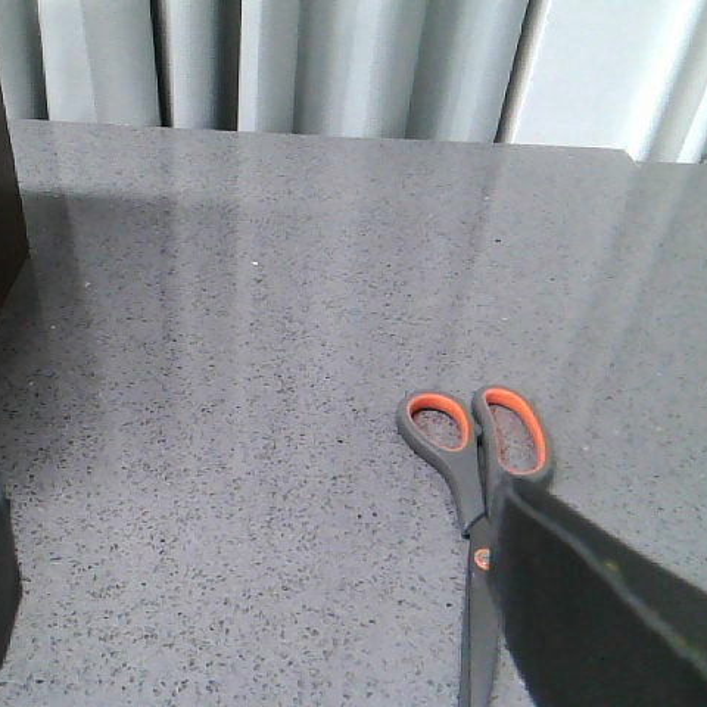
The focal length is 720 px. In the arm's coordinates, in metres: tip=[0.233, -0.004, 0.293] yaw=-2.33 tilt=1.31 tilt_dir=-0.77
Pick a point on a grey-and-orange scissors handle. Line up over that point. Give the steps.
Grey-and-orange scissors handle: at (458, 463)
Where the gripper would land: below the image
Offset right in the image ≈ 0.105 m
Offset up in the image ≈ 0.177 m
Image right, in the arm's axes = (cos(yaw), sin(yaw)) = (cos(-2.33), sin(-2.33)) = (-0.688, -0.725)
Image up, in the arm's axes = (-sin(yaw), cos(yaw)) = (0.725, -0.688)
Move = offset right · image right + offset up · image up = 0.105 · (-0.688, -0.725) + 0.177 · (0.725, -0.688) = (0.056, -0.198) m
Goal = tip + move = (0.233, -0.004) + (0.056, -0.198) = (0.289, -0.202) m
Distance to move = √(0.056² + (-0.198)²) = 0.206 m
Already lined up (within 0.02 m)? 0.206 ≥ 0.02, so no
